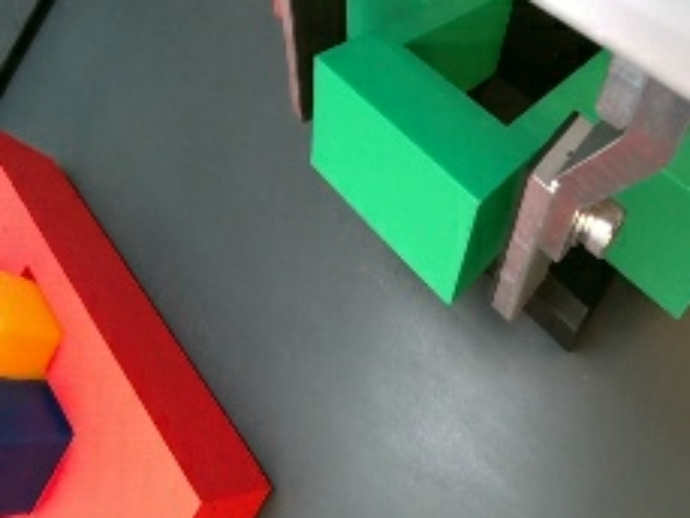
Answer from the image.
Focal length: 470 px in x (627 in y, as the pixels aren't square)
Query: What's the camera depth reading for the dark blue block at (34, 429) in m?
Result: 0.19 m
